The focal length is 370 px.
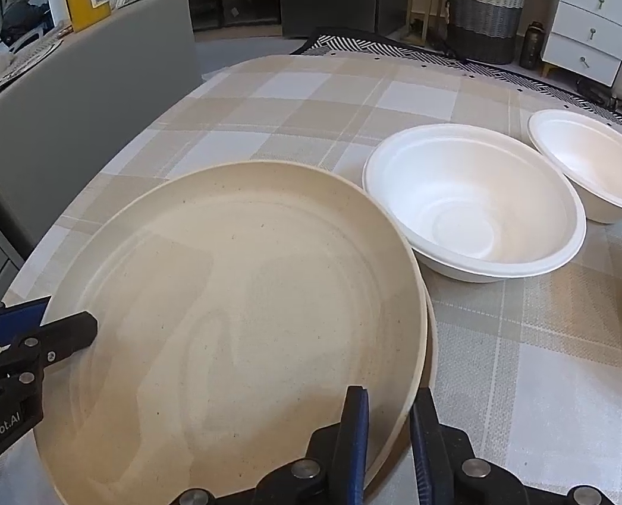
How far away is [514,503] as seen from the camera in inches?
1.93

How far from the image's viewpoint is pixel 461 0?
1.365 m

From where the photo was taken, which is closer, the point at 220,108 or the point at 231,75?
the point at 220,108

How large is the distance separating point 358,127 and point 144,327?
0.879ft

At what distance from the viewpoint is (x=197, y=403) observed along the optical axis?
16.0 cm

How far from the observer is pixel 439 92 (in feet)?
1.299

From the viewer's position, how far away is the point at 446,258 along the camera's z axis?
176 mm

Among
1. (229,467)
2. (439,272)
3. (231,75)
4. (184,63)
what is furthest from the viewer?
(184,63)

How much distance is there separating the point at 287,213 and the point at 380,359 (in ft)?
0.325

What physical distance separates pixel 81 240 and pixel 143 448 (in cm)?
22.8

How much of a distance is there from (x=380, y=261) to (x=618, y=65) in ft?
6.334

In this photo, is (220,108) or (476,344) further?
(220,108)

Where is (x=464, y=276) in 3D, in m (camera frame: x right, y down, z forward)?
(0.087, 0.012, 0.194)

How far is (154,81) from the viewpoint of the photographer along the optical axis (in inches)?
24.87

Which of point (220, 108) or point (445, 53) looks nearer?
point (220, 108)

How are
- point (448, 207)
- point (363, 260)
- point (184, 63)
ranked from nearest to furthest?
point (363, 260), point (448, 207), point (184, 63)

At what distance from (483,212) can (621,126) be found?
1643mm

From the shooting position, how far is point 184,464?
0.467 ft

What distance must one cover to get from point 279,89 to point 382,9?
1628 millimetres

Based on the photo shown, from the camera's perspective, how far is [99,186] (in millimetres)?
352

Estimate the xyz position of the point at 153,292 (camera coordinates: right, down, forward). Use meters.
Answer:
(-0.094, 0.020, 0.201)

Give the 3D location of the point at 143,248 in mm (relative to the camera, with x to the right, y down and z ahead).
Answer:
(-108, -6, 218)

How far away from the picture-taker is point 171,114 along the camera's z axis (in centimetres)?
43.5
